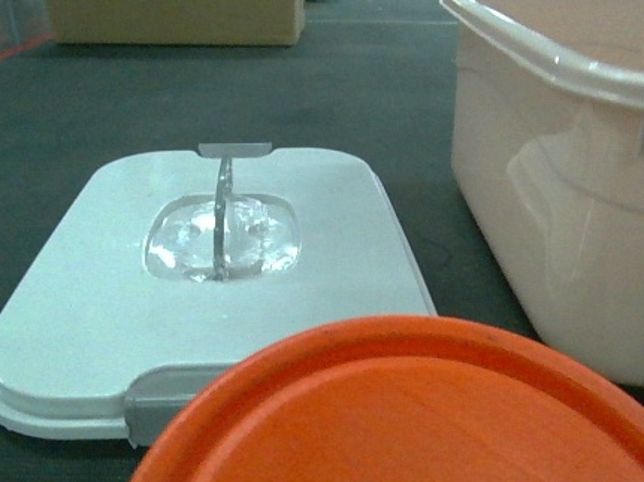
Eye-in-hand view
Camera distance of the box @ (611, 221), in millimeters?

239 millimeters

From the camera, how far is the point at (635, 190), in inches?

8.9 inches

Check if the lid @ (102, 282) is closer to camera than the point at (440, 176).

yep

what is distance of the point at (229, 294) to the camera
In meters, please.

0.341 meters

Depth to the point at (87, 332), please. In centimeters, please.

30.2 centimeters

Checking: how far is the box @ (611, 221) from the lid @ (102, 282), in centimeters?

26.7 centimeters

